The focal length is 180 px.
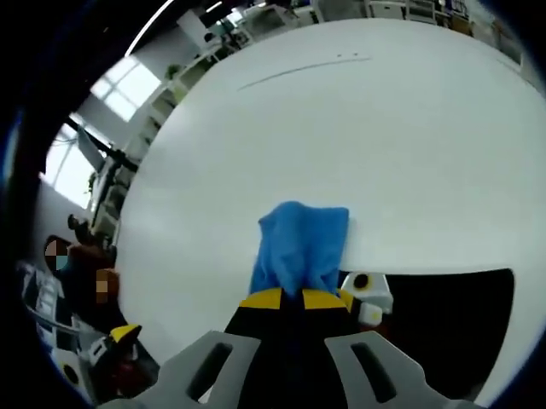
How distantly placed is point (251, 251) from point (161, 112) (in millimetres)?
4657

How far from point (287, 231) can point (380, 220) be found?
0.078 meters

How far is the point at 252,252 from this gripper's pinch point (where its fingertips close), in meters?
0.058

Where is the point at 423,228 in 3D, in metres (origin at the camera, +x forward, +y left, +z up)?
(0.112, -0.112, -0.016)

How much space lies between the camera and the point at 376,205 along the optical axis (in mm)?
137

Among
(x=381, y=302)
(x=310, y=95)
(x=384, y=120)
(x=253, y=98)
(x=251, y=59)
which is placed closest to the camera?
(x=381, y=302)

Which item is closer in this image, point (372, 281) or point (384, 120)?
point (372, 281)

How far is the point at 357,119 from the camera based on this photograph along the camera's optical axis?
0.179 meters

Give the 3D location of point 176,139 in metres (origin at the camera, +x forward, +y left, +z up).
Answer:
(0.398, 0.289, 0.187)

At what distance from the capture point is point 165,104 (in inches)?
120.95

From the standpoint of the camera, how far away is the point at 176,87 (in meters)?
2.463

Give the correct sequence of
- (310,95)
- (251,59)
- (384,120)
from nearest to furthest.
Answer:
(384,120)
(310,95)
(251,59)

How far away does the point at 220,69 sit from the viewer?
1.943 feet

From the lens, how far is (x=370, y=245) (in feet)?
0.418

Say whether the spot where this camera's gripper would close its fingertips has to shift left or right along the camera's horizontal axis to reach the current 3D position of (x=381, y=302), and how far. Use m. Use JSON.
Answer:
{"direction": "right", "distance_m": 0.057}

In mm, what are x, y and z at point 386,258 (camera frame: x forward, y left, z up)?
(118, -79, -38)

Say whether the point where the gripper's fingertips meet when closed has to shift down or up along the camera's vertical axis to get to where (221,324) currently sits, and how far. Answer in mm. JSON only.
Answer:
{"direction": "down", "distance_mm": 63}

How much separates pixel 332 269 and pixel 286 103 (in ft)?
0.802

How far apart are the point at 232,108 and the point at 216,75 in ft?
1.522

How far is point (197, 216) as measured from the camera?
224mm

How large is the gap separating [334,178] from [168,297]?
26.2 centimetres

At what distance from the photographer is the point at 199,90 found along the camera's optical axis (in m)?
0.553

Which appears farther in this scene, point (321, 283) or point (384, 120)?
point (384, 120)

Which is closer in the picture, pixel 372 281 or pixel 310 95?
pixel 372 281

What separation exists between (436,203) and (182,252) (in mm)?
290

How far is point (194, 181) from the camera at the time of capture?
0.262 meters

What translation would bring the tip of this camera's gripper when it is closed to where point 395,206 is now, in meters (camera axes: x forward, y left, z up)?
(0.002, -0.082, 0.057)
